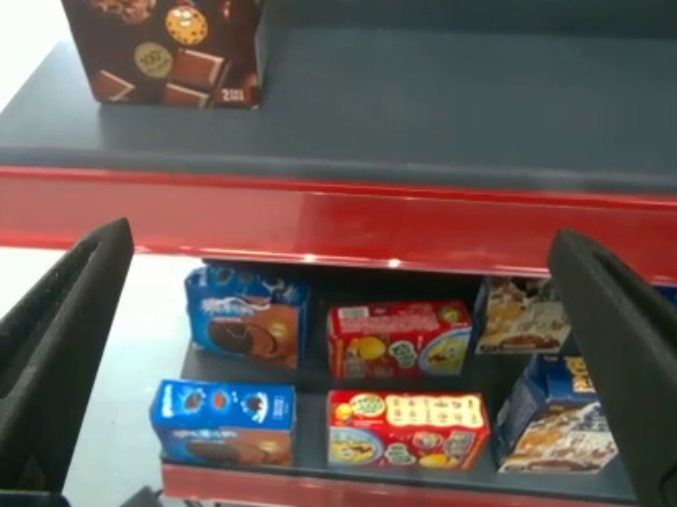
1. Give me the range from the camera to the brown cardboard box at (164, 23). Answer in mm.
Around 244 mm.
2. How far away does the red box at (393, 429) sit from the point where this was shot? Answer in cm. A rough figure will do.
Around 49 cm.
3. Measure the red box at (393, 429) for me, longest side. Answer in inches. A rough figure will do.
Around 6 in.
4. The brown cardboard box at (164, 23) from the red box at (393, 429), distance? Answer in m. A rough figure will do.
Around 0.39 m.
